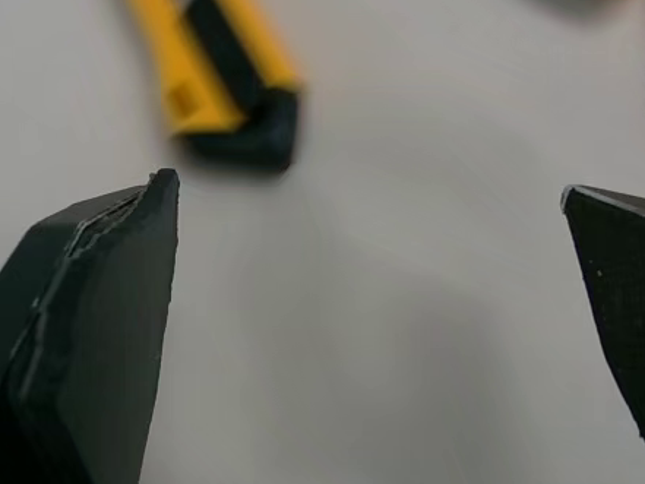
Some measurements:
- Find out if point (196,182) is farther than 10 cm from the camera
(yes/no)
- yes
- Quick one: depth of point (375,335) in centimetres? Reply in plain English.
- Looks like 12.2 cm.
- which of point (323,294) and point (634,263) does the camera see from farther away
Reply in plain English.
- Point (323,294) lies farther out.
- From this vantage point, how far off is point (337,220) in centimetres? Reply in plain English.
- I'd estimate 13.5 cm.
- Range to point (378,353) in centimetres? Reply in plain English.
- Looks like 12.0 cm.
